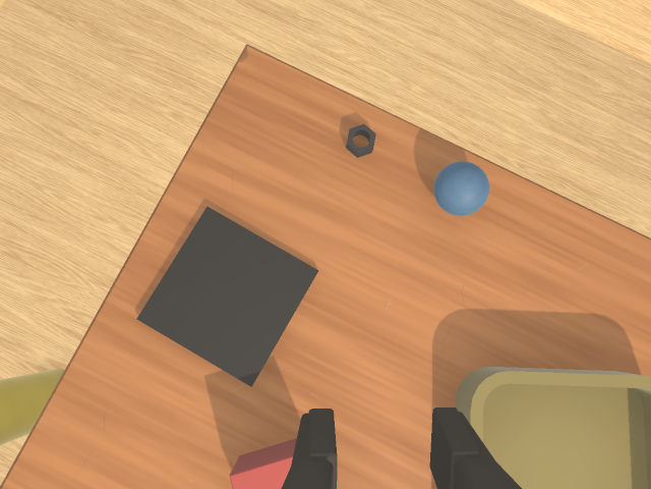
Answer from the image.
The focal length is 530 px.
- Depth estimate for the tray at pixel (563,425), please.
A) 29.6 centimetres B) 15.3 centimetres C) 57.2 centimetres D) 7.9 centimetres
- A)
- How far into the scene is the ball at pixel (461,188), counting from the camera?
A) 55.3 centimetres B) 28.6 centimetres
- B)
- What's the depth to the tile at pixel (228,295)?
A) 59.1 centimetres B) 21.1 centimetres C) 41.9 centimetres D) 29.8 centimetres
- D)
